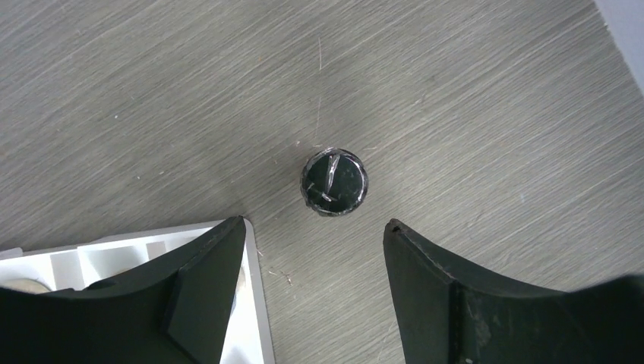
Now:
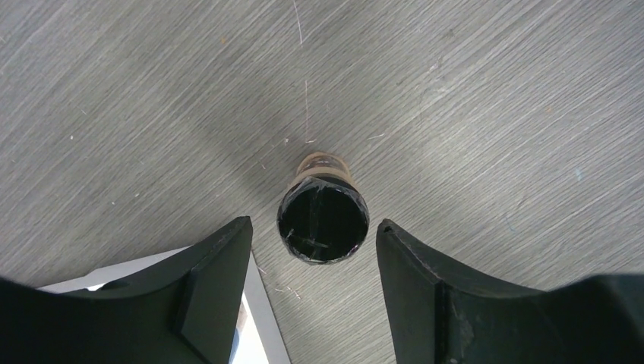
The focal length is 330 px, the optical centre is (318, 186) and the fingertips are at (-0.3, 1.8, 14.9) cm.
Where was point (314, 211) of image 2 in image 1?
[330, 171]
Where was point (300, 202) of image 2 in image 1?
[321, 164]
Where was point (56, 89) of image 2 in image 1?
[113, 76]
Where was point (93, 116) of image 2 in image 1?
[139, 101]
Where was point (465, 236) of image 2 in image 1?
[434, 239]
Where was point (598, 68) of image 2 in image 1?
[535, 119]
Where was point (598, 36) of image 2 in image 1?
[535, 96]
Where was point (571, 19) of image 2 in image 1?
[517, 81]
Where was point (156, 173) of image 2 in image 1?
[183, 156]
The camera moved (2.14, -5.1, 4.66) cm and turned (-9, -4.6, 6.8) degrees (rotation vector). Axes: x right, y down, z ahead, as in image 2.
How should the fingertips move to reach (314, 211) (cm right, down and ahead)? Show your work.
In image 1: (330, 171)
Lens distortion: small
Without the rotation = (330, 171) rotated by (9, 4.6, -6.8) degrees = (352, 115)
Parallax in y = 115 - 211 = -96 px
Pixels from centre = 115 - 186 = -71 px
Depth = (focal length × move down - pixels from centre × move ahead) / parallax = (330 × (-5.1) - (-71) × 4.66) / (-96) = (-1683 - (-330.86)) / (-96) = -1352.14 / (-96) = 14.1 cm
Right of the camera = (x - centre x) × depth / focal length = (314 - 318) × 14.1 / 330 = -0.2 cm
Down from the camera = (y - centre y) × depth / focal length = (211 - 186) × 14.1 / 330 = 1.1 cm
From the fingertips = (right, down, depth) - fingertips = (-0.2, 1.1, 14.1) - (-0.3, 1.8, 14.9) = (0.1, -0.7, -0.8) cm
Between the fingers? maybe
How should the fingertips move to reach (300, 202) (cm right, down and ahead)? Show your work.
In image 1: (321, 164)
Lens distortion: small
Without the rotation = (321, 164) rotated by (9, 4.6, -6.8) degrees = (342, 109)
Parallax in y = 109 - 202 = -93 px
Pixels from centre = 109 - 186 = -77 px
Depth = (focal length × move down - pixels from centre × move ahead) / parallax = (330 × (-5.1) - (-77) × 4.66) / (-93) = (-1683 - (-358.82)) / (-93) = -1324.18 / (-93) = 14.2 cm
Right of the camera = (x - centre x) × depth / focal length = (300 - 318) × 14.2 / 330 = -0.8 cm
Down from the camera = (y - centre y) × depth / focal length = (202 - 186) × 14.2 / 330 = 0.7 cm
From the fingertips = (right, down, depth) - fingertips = (-0.8, 0.7, 14.2) - (-0.3, 1.8, 14.9) = (-0.5, -1.1, -0.7) cm
Between the fingers? maybe
